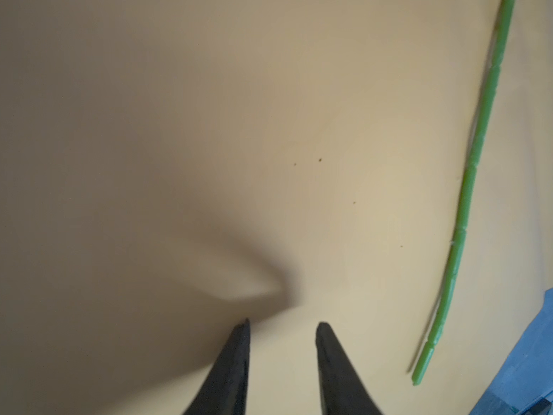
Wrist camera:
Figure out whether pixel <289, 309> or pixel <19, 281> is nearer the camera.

Pixel <19, 281> is in front.

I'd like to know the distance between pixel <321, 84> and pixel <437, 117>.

I'd say 7.2 centimetres.

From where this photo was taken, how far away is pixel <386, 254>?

That's 12.8 centimetres.

